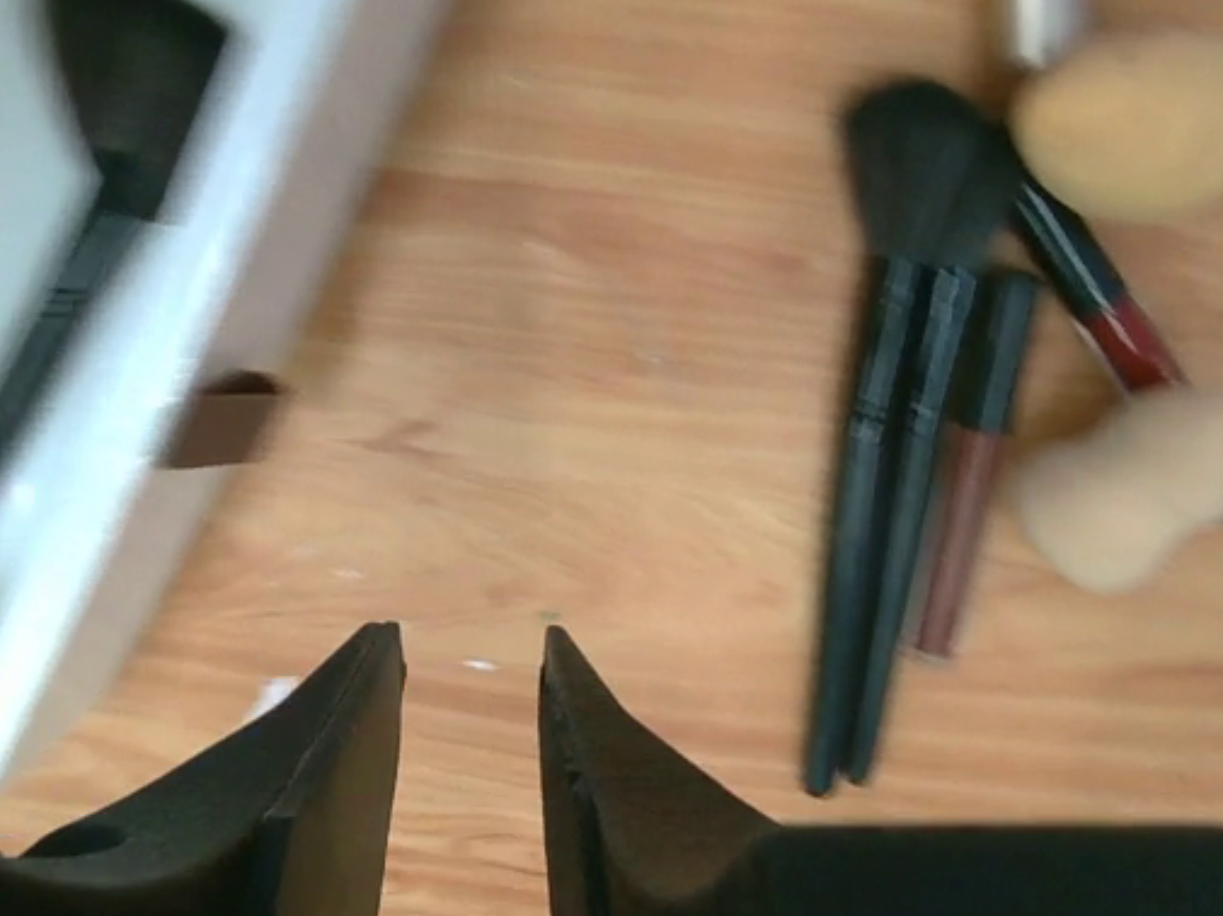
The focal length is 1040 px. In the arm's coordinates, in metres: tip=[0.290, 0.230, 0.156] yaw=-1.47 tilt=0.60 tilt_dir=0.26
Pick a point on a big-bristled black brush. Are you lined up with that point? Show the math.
Big-bristled black brush: at (923, 146)
Going straight down, the gripper lands at: (542, 448)
Error right in the picture ≈ 0.087 m
Error up in the picture ≈ 0.077 m
Picture right, in the arm's axes = (cos(yaw), sin(yaw)) = (cos(-1.47), sin(-1.47)) = (0.101, -0.995)
Picture up, in the arm's axes = (-sin(yaw), cos(yaw)) = (0.995, 0.101)
Move = error right × picture right + error up × picture up = 0.087 × (0.101, -0.995) + 0.077 × (0.995, 0.101) = (0.085, -0.079) m
Goal = tip + move = (0.290, 0.230) + (0.085, -0.079) = (0.375, 0.151) m
Distance to move = √(0.085² + (-0.079)²) = 0.116 m
Lined up (within 0.02 m)? 0.116 ≥ 0.02, so no
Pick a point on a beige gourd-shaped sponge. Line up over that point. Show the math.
Beige gourd-shaped sponge: at (1151, 481)
Going straight down, the gripper lands at: (542, 448)
Error right in the picture ≈ 0.140 m
Error up in the picture ≈ 0.004 m
Picture right, in the arm's axes = (cos(yaw), sin(yaw)) = (cos(-1.47), sin(-1.47)) = (0.101, -0.995)
Picture up, in the arm's axes = (-sin(yaw), cos(yaw)) = (0.995, 0.101)
Move = error right × picture right + error up × picture up = 0.140 × (0.101, -0.995) + 0.004 × (0.995, 0.101) = (0.018, -0.139) m
Goal = tip + move = (0.290, 0.230) + (0.018, -0.139) = (0.308, 0.091) m
Distance to move = √(0.018² + (-0.139)²) = 0.140 m
Already lined up (within 0.02 m)? 0.140 ≥ 0.02, so no
